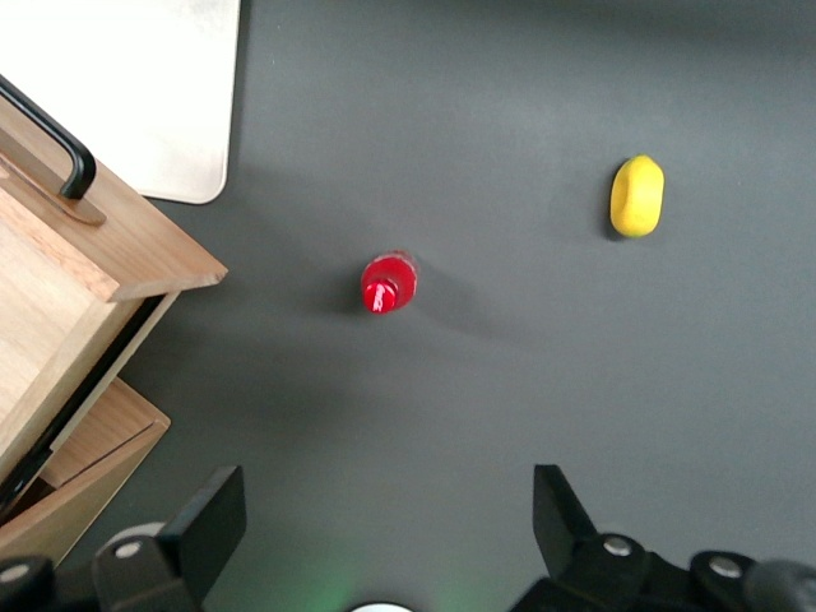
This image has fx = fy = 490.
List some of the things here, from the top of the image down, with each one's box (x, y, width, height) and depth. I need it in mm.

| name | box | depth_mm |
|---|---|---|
| white metal tray | [0, 0, 240, 204] | 549 |
| wooden drawer cabinet | [0, 80, 226, 478] | 274 |
| yellow plastic object | [611, 154, 53, 83] | 502 |
| red bottle | [361, 251, 57, 64] | 399 |

